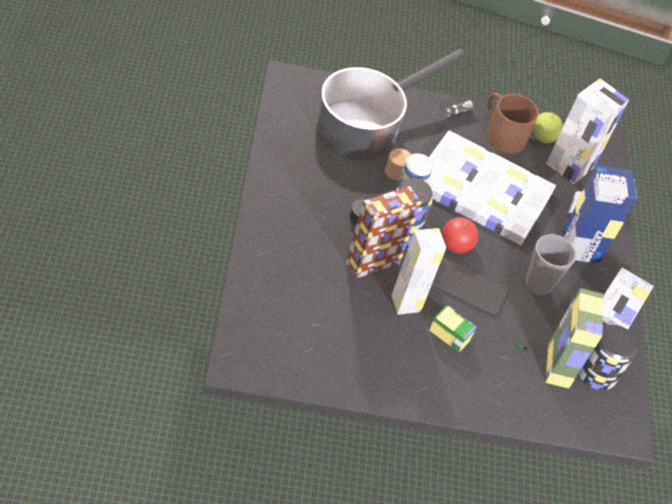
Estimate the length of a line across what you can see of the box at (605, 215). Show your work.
Real span ≈ 9.3 cm
Endpoints: (578, 201), (622, 224)
Span in the image = √((622 - 578)² + (224 - 201)²) = 50 px
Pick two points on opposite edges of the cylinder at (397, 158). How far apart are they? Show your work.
Real span ≈ 6.1 cm
Endpoints: (390, 177), (402, 148)
Span in the image = √((402 - 390)² + (177 - 148)²) = 31 px
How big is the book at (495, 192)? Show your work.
Real span ≈ 24.6 cm
Endpoints: (429, 158), (538, 215)
Span in the image = √((538 - 429)² + (215 - 158)²) = 123 px
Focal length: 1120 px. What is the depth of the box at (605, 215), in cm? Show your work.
Depth = focal length × real span / span in the image = 1120 × 9.3 / 50 = 208.3 cm
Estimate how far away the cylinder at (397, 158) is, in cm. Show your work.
Depth = focal length × real span / span in the image = 1120 × 6.1 / 31 = 220.4 cm
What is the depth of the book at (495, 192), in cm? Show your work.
Depth = focal length × real span / span in the image = 1120 × 24.6 / 123 = 224.0 cm
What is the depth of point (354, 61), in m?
3.510
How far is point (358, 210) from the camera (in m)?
2.133
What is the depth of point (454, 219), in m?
2.126
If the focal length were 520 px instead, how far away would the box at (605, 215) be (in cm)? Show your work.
Depth = focal length × real span / span in the image = 520 × 9.3 / 50 = 96.7 cm
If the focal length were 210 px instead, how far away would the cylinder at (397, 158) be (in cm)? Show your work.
Depth = focal length × real span / span in the image = 210 × 6.1 / 31 = 41.3 cm
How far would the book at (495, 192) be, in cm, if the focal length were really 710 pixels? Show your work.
Depth = focal length × real span / span in the image = 710 × 24.6 / 123 = 142.0 cm
